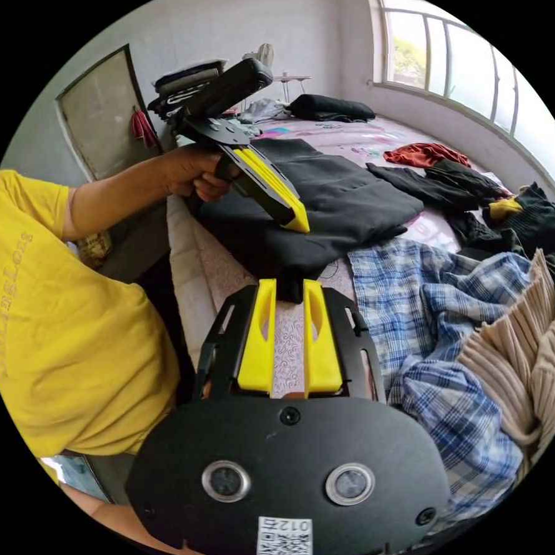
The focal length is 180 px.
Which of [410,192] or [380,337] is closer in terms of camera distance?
[380,337]

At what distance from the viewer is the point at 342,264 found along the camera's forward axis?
0.863 ft

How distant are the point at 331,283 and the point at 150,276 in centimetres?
58.4

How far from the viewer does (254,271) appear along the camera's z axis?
0.256 m

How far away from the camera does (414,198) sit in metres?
0.309

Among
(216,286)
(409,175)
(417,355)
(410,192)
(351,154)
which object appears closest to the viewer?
(417,355)

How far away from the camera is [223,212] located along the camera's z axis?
307mm

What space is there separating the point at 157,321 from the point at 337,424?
441 millimetres

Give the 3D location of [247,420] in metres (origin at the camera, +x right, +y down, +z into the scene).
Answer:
(-0.010, 0.043, 0.042)

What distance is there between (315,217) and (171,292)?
1.522 ft

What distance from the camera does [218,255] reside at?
0.292 metres

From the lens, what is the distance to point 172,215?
0.395 m

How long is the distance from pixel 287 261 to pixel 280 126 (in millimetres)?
1130

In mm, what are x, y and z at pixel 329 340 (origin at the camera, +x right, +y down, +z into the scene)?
(23, 29, 75)

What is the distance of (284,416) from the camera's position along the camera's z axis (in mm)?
46

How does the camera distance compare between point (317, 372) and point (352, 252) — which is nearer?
point (317, 372)

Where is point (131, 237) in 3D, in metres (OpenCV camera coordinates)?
(-1.915, -0.518, 1.815)

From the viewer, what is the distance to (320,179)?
35.3 cm

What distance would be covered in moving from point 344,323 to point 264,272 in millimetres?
173

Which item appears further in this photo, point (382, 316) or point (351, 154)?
point (351, 154)

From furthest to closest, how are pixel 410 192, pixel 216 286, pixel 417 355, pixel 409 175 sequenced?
pixel 409 175 → pixel 410 192 → pixel 216 286 → pixel 417 355

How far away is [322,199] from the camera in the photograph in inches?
11.83

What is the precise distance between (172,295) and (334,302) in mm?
523
